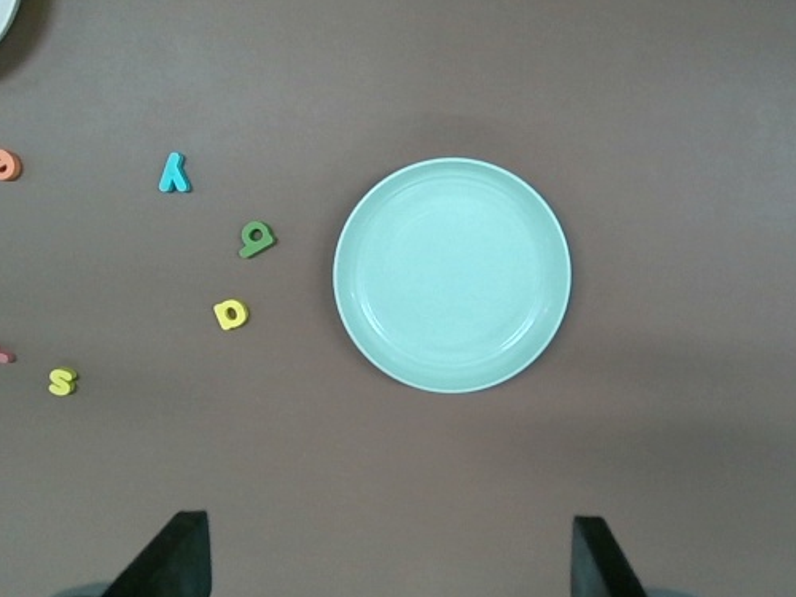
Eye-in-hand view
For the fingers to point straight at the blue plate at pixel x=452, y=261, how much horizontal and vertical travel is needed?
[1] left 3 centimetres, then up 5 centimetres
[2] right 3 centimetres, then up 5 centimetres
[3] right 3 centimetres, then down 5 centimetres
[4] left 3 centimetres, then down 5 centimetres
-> 2
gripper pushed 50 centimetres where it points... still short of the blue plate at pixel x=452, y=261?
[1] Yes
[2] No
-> 2
